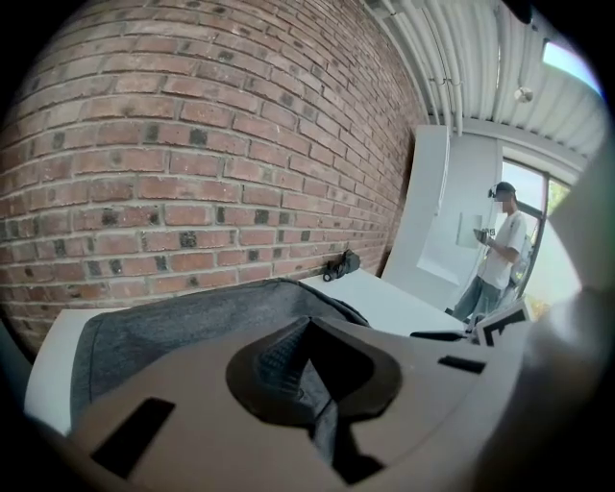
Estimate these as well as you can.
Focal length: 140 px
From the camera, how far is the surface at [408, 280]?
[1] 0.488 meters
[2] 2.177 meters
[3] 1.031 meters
[3]
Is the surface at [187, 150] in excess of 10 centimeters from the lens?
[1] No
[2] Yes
[2]
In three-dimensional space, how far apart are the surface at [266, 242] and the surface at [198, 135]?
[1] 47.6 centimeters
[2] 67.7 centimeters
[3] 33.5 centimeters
[3]
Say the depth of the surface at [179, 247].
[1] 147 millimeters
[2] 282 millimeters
[2]
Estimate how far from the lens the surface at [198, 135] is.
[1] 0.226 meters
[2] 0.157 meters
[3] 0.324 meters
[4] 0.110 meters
[1]
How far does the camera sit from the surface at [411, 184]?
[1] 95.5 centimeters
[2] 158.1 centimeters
[1]
